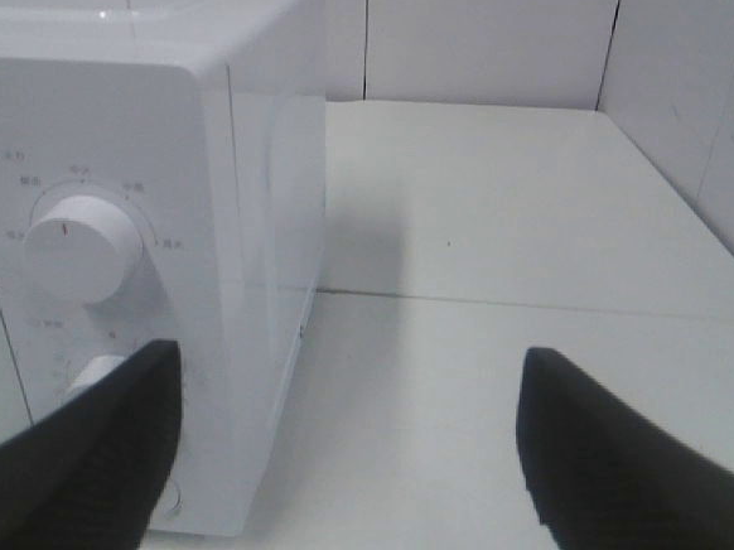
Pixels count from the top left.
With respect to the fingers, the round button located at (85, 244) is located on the left.
